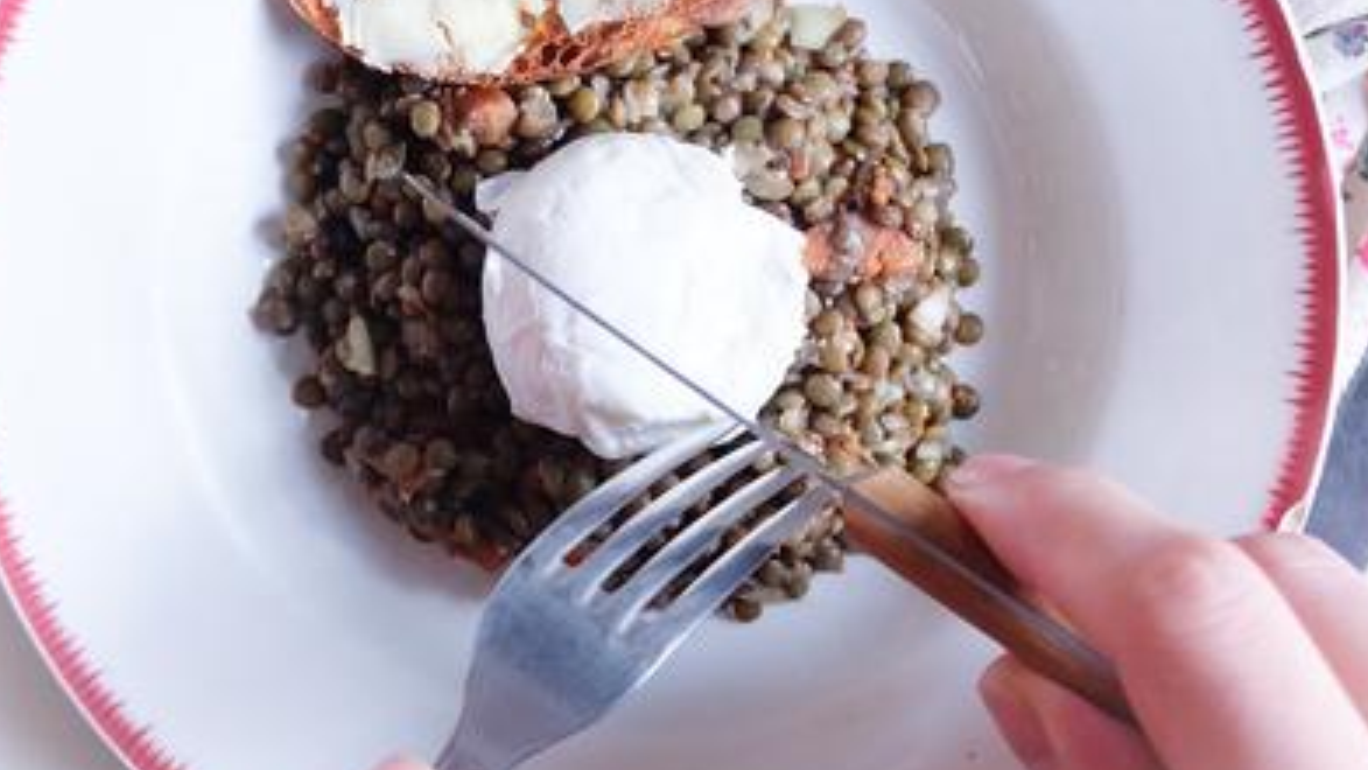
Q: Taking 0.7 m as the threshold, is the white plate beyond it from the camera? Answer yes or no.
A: No
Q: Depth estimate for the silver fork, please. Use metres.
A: ~0.525 m
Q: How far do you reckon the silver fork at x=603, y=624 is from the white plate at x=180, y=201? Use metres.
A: ~0.105 m
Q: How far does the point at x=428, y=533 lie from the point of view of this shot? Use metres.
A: ~0.556 m
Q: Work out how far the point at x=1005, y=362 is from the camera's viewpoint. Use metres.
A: ~0.575 m
